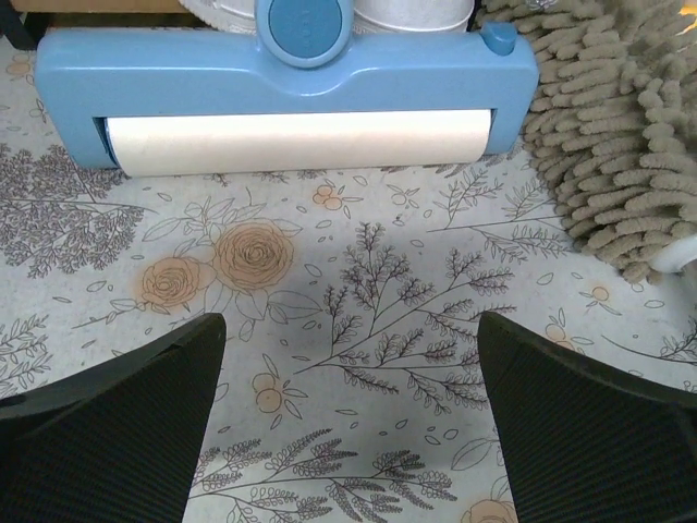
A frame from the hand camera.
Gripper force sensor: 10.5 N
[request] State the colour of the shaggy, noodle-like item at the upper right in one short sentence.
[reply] It is a greyish beige.
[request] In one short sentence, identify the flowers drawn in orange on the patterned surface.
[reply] They look like roses.
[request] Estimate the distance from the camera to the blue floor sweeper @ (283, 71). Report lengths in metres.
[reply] 0.185 m.
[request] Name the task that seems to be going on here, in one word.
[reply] Cleaning
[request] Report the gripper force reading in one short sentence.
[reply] The gripper force reading is 10.5 N.
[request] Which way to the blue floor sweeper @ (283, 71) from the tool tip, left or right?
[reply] Left.
